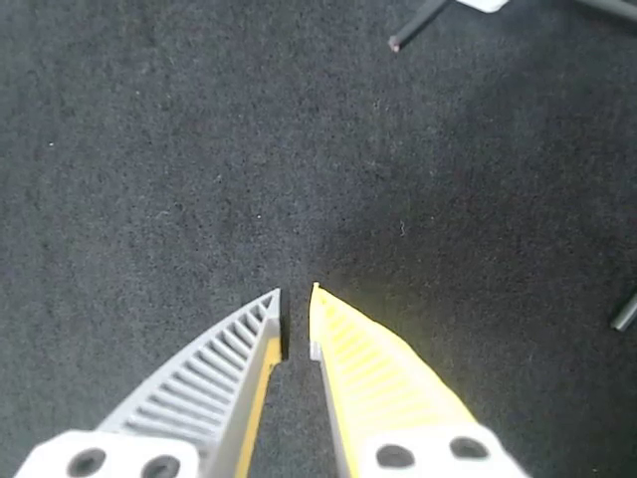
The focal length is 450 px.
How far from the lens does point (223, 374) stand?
9.4cm

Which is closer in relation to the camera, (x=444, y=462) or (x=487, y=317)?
(x=444, y=462)

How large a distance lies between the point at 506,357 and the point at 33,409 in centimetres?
16.3

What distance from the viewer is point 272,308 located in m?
0.12

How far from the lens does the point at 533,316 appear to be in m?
0.14

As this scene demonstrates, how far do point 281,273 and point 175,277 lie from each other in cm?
3.6

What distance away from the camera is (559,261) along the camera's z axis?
0.14m

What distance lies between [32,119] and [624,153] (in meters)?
0.19

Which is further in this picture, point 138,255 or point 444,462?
point 138,255

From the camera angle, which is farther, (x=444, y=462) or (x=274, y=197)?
(x=274, y=197)

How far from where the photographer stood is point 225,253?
0.494 feet

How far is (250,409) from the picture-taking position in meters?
0.10

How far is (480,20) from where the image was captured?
13.9 cm

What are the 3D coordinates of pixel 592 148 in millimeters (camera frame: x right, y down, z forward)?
(87, -26, 138)

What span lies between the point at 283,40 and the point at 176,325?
100 mm

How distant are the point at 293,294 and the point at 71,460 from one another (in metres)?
0.09

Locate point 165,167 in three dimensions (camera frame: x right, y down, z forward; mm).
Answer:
(-47, -22, 150)

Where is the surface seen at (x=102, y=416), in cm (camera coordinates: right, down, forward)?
(-7.2, 6.4, 15.8)

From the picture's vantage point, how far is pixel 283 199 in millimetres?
148

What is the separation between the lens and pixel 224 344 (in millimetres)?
105
